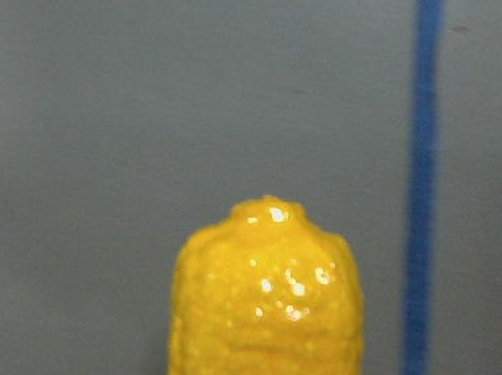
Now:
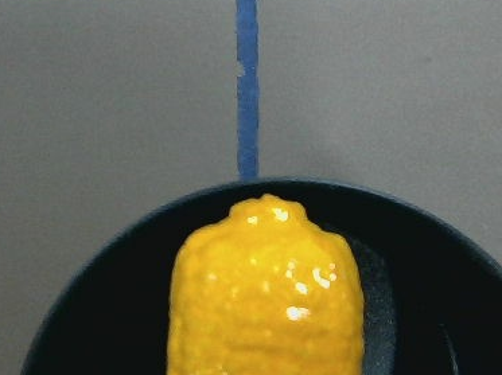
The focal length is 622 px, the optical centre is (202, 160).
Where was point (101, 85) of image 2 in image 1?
out of view
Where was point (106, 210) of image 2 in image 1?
out of view
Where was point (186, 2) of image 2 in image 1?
out of view
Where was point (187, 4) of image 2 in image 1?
out of view
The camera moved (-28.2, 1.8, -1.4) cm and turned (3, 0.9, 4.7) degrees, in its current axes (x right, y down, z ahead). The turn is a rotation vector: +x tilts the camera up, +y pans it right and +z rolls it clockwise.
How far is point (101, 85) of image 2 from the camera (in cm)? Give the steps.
Match in image 1: out of view, so can't triangulate
Depth by eye ≈ 29.7 cm
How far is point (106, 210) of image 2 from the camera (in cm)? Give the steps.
Match in image 1: out of view, so can't triangulate
Depth by eye ≈ 29.2 cm
